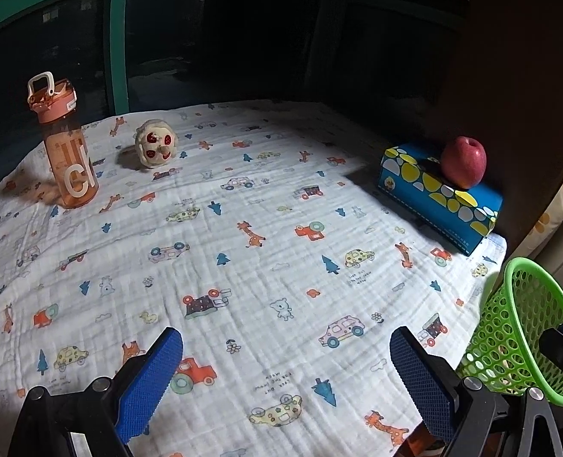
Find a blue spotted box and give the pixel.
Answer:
(439,196)

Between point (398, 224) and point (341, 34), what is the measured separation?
2.314 ft

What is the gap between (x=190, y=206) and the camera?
1.240 feet

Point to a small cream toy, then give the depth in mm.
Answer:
(157, 143), 408 mm

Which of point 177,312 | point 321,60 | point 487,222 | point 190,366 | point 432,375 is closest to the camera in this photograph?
point 432,375

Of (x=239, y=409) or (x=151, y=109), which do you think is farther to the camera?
(x=151, y=109)

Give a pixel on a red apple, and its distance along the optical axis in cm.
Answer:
(463,162), 32.8 cm

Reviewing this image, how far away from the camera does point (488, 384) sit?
0.246 metres

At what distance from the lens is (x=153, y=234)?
32.8 cm

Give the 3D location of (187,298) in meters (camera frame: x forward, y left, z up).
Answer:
(0.267, 0.103, -0.075)

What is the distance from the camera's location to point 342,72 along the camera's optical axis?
756 mm

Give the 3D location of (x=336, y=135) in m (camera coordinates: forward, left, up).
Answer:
(0.643, -0.139, 0.242)

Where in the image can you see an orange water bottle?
[67,149]

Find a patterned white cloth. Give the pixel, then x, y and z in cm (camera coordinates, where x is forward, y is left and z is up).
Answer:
(264,239), at (34.7, 2.3, -1.4)

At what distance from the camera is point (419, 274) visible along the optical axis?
32.5 centimetres

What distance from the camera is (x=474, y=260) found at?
1.190 ft

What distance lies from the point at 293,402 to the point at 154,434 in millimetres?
132

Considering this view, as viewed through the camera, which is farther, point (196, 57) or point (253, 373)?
point (196, 57)

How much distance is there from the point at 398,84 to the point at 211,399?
2.662ft

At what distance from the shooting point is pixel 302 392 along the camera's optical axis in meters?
0.206

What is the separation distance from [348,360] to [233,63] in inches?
28.89

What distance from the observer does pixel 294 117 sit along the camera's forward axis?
0.700 m
